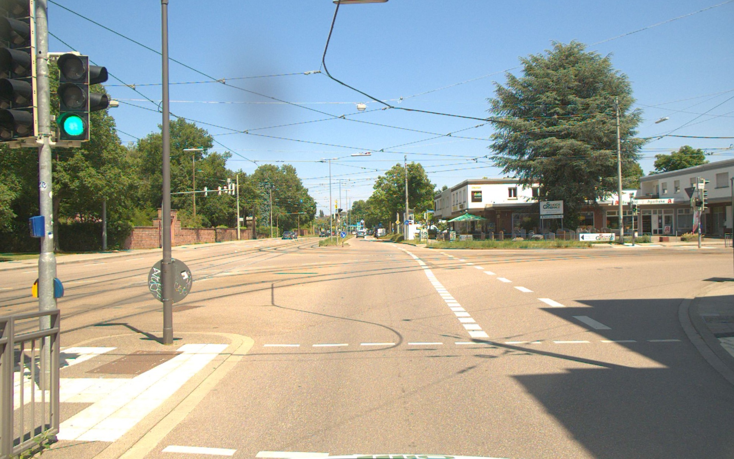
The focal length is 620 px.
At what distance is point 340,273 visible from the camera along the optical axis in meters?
21.8

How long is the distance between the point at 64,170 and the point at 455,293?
40.5 m

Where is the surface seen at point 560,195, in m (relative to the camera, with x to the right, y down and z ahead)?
(18.00, -2.80, 59.28)

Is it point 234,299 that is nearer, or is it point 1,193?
point 234,299

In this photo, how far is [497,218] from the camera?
72.3 m

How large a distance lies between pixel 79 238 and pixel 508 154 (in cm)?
4088

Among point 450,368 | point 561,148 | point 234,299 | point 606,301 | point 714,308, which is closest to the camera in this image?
point 450,368

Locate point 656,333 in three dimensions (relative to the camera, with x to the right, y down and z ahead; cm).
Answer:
(408, 148, 888)

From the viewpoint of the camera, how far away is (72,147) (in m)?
6.09

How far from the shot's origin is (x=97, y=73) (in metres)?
6.25

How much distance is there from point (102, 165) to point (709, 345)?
1944 inches

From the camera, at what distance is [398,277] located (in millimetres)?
19744

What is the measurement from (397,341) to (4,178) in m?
44.7

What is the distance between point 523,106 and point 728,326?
53.6 meters

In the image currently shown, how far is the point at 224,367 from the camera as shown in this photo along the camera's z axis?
717cm

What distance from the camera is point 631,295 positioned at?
44.6 ft

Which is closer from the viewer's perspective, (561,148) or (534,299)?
(534,299)

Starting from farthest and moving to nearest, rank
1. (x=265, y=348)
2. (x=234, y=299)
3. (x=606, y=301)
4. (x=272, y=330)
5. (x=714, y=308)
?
(x=234, y=299) → (x=606, y=301) → (x=714, y=308) → (x=272, y=330) → (x=265, y=348)

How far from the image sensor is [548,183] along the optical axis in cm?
6135

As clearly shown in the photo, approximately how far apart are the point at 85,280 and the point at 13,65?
17.3 m

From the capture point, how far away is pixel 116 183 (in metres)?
47.3

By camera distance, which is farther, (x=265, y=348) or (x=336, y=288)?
(x=336, y=288)

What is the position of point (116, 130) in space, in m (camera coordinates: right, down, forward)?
(-21.17, -7.47, 50.92)
